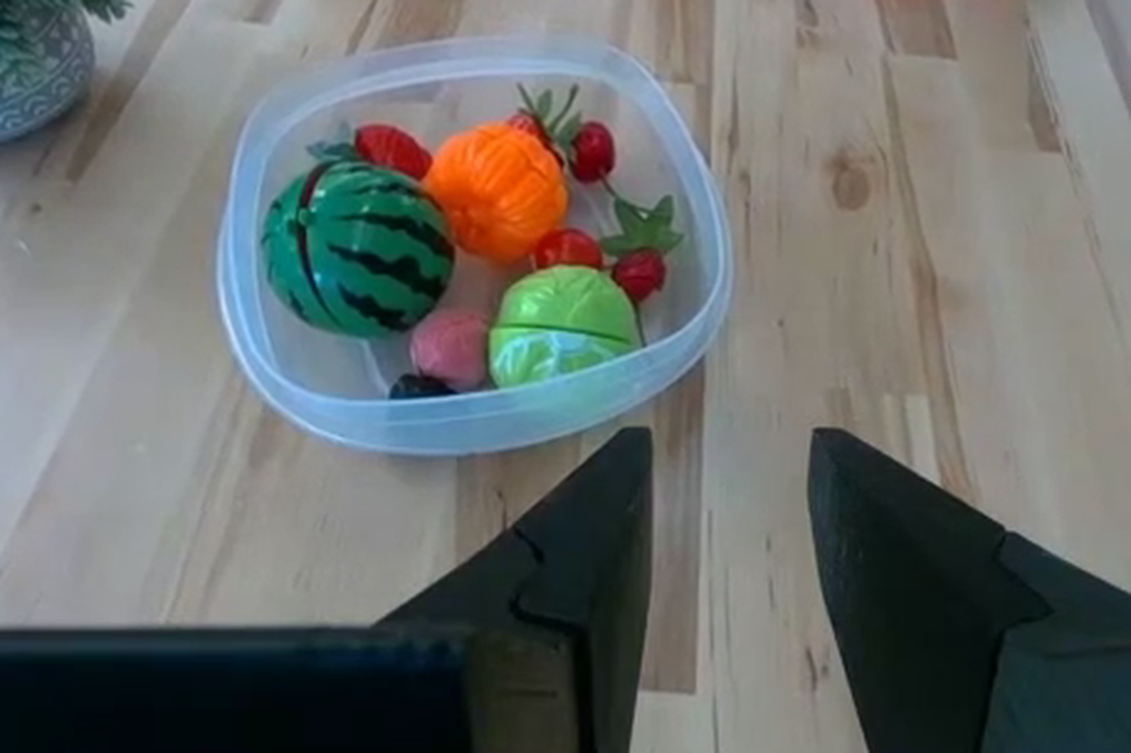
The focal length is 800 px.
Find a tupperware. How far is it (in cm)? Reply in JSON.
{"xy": [472, 250], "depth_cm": 30.4}
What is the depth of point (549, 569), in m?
0.067
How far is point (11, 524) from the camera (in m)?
0.253
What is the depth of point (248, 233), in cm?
32.1
